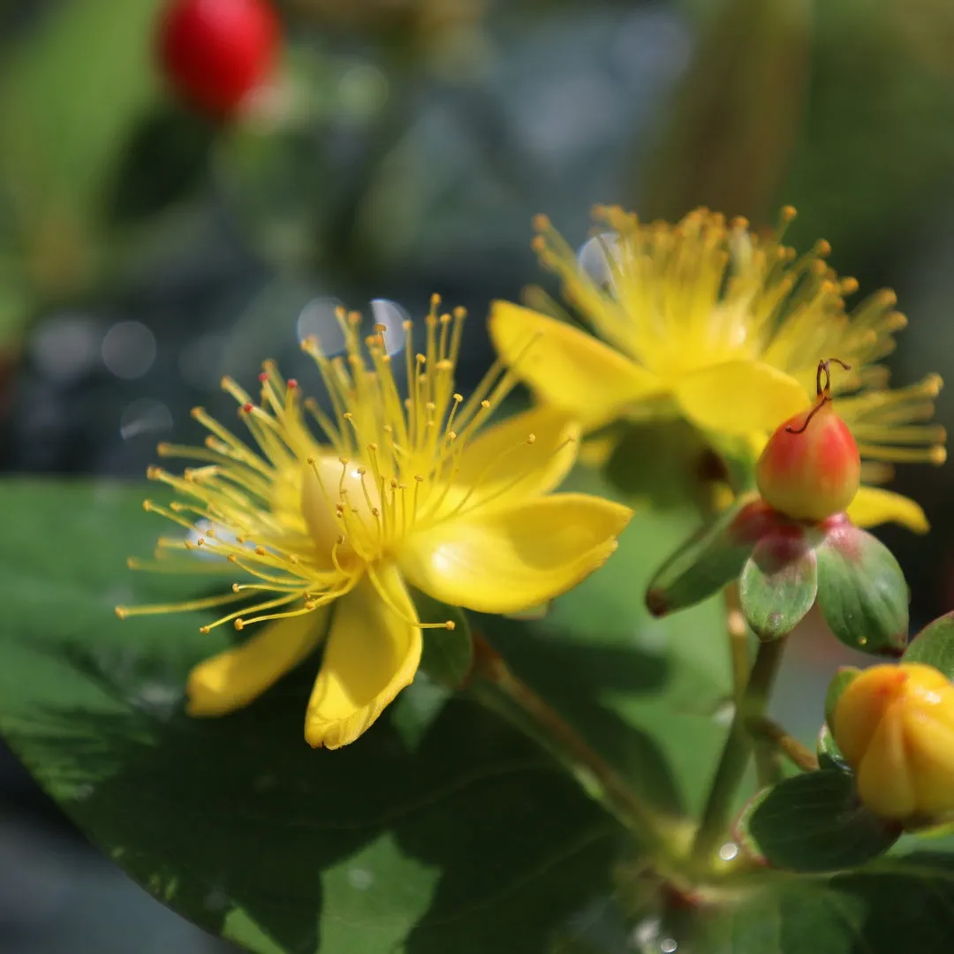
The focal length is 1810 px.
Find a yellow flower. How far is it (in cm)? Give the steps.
Location: (372, 521)
Edges: (120, 612), (574, 426)
Span in pixels = √((574 − 120)² + (612 − 426)²) = 491 px
Real span ≈ 3.3 cm
Depth = focal length × real span ÷ span in pixels = 1810 × 3.3 ÷ 491 = 12.2 cm
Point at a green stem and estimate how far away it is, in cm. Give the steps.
Location: (737, 751)
Edges: (700, 861), (775, 640)
Span in pixels = √((775 − 700)² + (861 − 640)²) = 233 px
Real span ≈ 1.5 cm
Depth = focal length × real span ÷ span in pixels = 1810 × 1.5 ÷ 233 = 11.7 cm
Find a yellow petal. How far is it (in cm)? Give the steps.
Location: (515, 552)
Edges: (408, 577), (628, 522)
Span in pixels = √((628 − 408)² + (577 − 522)²) = 227 px
Real span ≈ 1.5 cm
Depth = focal length × real span ÷ span in pixels = 1810 × 1.5 ÷ 227 = 12.0 cm
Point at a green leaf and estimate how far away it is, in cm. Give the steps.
Location: (631, 663)
Edges: (568, 483), (685, 809)
Span in pixels = √((685 − 568)² + (809 − 483)²) = 346 px
Real span ≈ 2.6 cm
Depth = focal length × real span ÷ span in pixels = 1810 × 2.6 ÷ 346 = 13.6 cm
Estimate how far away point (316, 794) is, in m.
0.122
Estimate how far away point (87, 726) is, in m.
0.123
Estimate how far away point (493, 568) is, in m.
0.119
